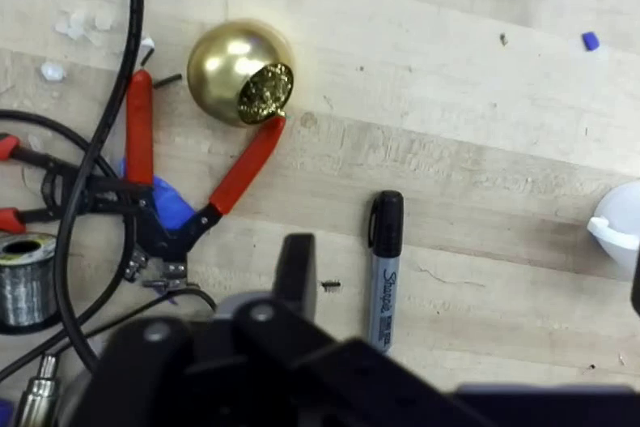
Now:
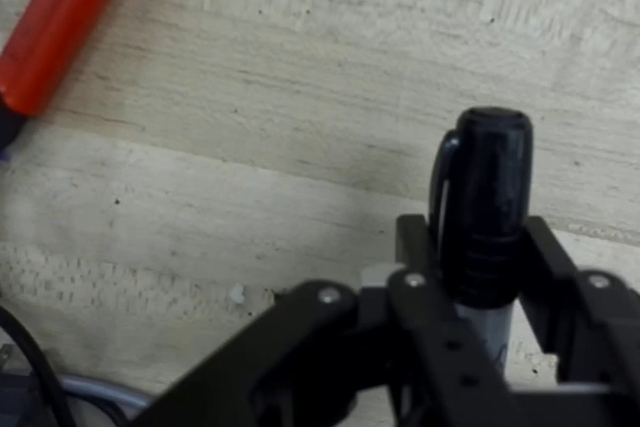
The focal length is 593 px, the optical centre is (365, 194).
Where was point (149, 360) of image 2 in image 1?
hidden
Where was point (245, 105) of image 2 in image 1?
[312, 205]
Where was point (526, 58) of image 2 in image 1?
[429, 183]
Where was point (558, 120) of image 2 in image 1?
[444, 207]
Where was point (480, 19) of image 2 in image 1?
[409, 169]
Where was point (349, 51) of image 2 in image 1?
[356, 182]
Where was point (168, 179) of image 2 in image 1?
[277, 235]
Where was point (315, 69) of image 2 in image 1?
[342, 189]
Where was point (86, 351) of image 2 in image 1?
hidden
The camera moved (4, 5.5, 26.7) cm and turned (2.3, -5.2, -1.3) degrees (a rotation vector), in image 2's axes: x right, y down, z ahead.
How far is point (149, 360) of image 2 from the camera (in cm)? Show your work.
Match in image 1: hidden, so can't triangulate
Depth ≈ 22.5 cm
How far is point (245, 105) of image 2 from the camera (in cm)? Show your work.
Match in image 1: (312, 205)
Lens distortion: small
With the camera's turn undone = (312, 205) rotated by (-2.3, 5.2, 1.3) degrees = (365, 228)
Shift in y = 228 − 105 = 123 px
Pixels from centre = 228 − 194 = 34 px
Depth = (focal length × move down − pixels from centre × move ahead) ÷ shift = (593 × 5.5 − 34 × 26.7) ÷ 123 = (3261.5 − 907.8) ÷ 123 = 2353.7 ÷ 123 = 19.1 cm
